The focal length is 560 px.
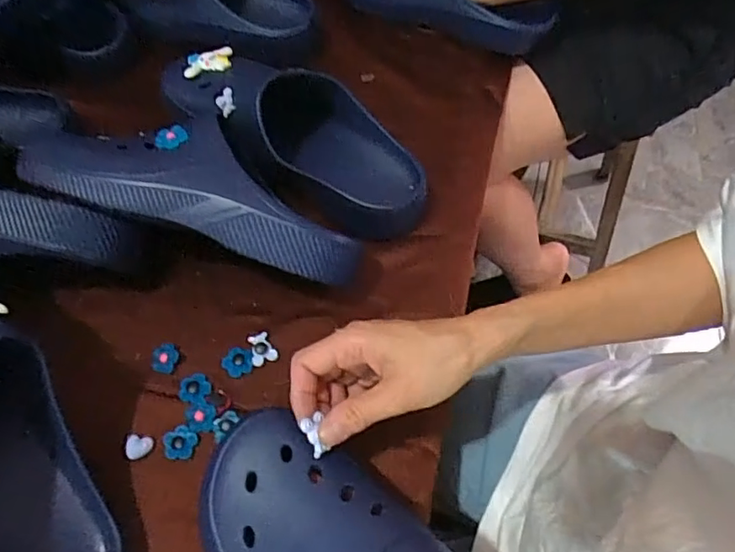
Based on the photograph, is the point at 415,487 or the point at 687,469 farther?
the point at 415,487

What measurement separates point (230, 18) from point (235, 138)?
0.679 ft

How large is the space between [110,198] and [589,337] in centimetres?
36.4

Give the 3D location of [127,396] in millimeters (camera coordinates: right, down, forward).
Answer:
(-195, 98, 454)

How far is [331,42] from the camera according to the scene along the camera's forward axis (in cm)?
69.1

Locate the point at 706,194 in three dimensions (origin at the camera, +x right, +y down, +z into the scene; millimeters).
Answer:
(859, -205, 1414)

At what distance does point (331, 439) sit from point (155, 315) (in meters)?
0.237

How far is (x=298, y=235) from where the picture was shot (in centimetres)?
42.3

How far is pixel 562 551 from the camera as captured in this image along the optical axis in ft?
1.335

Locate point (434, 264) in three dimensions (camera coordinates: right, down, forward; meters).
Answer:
(0.061, -0.010, 0.510)

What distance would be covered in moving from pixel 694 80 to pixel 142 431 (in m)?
0.739

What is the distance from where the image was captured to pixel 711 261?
38.7 centimetres

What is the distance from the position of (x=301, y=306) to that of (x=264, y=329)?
0.038 metres

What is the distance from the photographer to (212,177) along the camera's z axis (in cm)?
42.7

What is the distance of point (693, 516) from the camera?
295 millimetres

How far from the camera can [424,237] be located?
0.519 metres

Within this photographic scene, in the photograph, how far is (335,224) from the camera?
53.6cm

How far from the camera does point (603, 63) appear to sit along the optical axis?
0.676 m

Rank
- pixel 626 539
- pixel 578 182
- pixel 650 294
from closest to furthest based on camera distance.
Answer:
pixel 626 539
pixel 650 294
pixel 578 182

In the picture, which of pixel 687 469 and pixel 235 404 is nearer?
pixel 687 469

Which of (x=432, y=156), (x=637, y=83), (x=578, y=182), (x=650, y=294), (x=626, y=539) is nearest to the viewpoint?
(x=626, y=539)

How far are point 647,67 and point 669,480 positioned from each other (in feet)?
1.740

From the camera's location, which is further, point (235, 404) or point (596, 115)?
point (596, 115)
